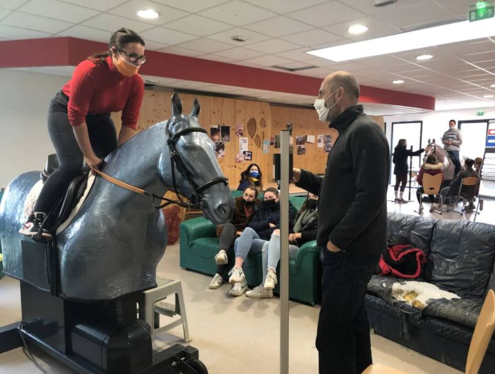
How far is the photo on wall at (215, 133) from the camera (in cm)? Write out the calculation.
Edge pixels: (214, 125), (216, 141)
Real size: about 31.9 cm
Size in pixels = sqrt((216 - 214)^2 + (141 - 125)^2) = 16 px
Focal length: about 380 px
Distance = focal length * real size / size in pixels = 380 * 31.9 / 16 = 757.6 cm
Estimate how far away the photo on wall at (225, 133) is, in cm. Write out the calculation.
Edge pixels: (225, 125), (225, 141)
Real size: about 33.5 cm
Size in pixels = 141 - 125 = 16 px
Distance = focal length * real size / size in pixels = 380 * 33.5 / 16 = 795.6 cm
